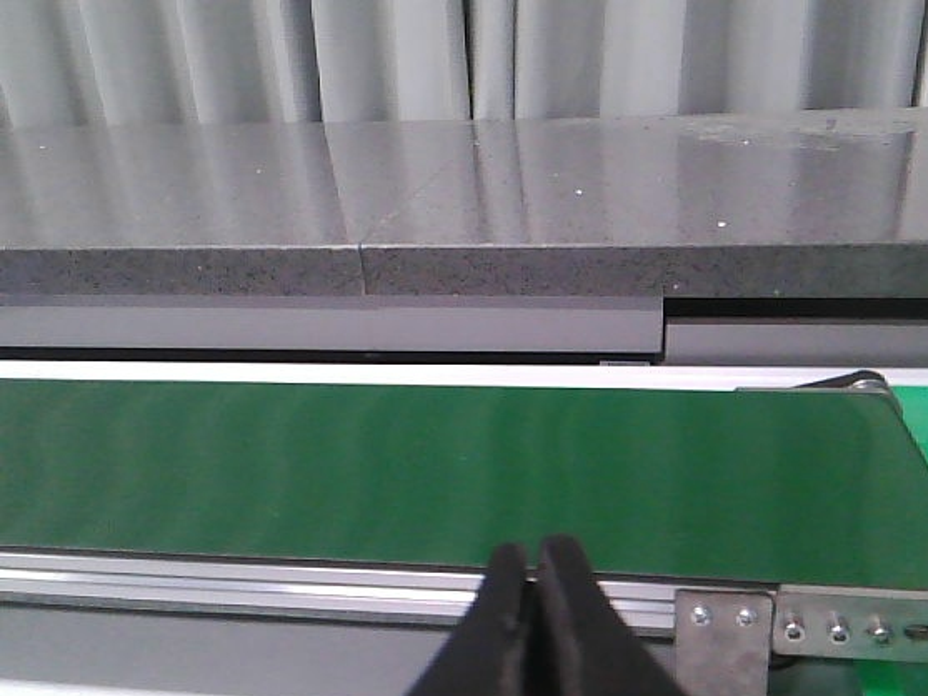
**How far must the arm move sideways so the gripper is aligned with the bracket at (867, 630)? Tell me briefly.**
Should be 11.1 centimetres right.

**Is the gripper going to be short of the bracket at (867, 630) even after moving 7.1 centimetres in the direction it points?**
Yes

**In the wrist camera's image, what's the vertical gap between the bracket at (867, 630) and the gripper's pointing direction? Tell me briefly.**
10.7 centimetres down.

